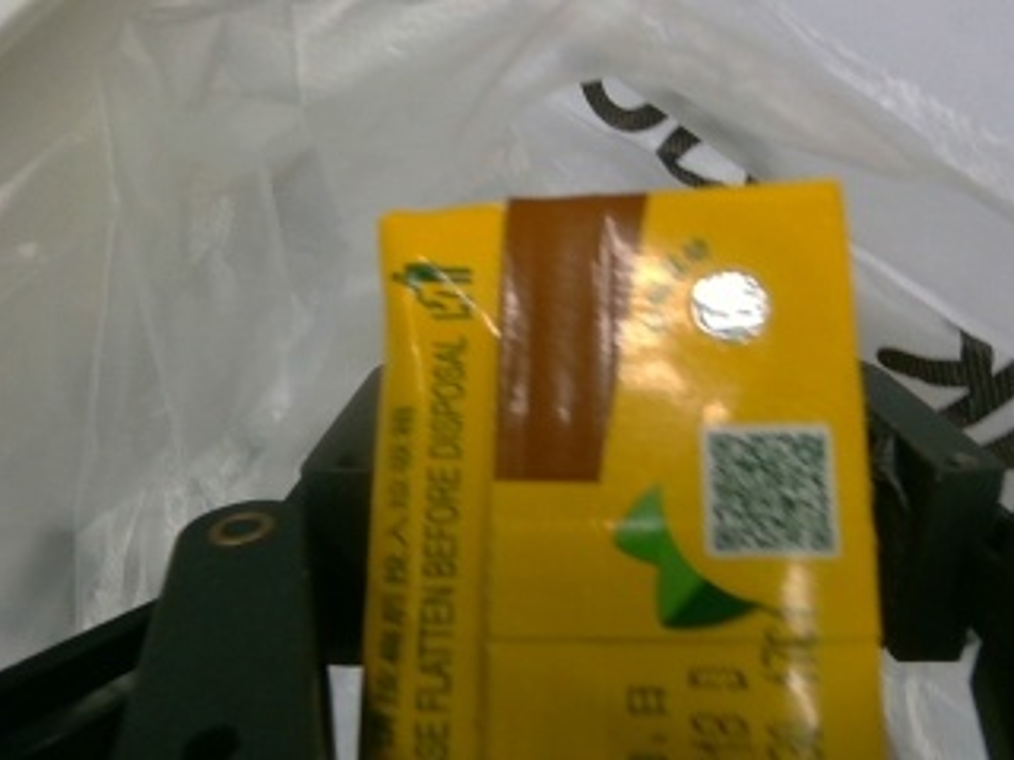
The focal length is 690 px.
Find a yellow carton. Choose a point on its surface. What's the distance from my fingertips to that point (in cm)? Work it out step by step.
Where the fingertips would meet: at (636, 419), depth ≈ 11.2 cm
Yellow carton: at (622, 609), depth ≈ 5.0 cm
Forward = object depth - fingertip depth = 5.0 - 11.2 = -6.2 cm
Right of the fingertips ≈ -0.6 cm
Down from the fingertips ≈ 1.0 cm
Straight-line distance = √(forward² + right² + down²) = √((-6.2)² + (-0.6)² + 1.0²) = 6.3 cm
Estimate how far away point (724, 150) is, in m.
0.164
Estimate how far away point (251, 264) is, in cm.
15.3
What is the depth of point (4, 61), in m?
0.106
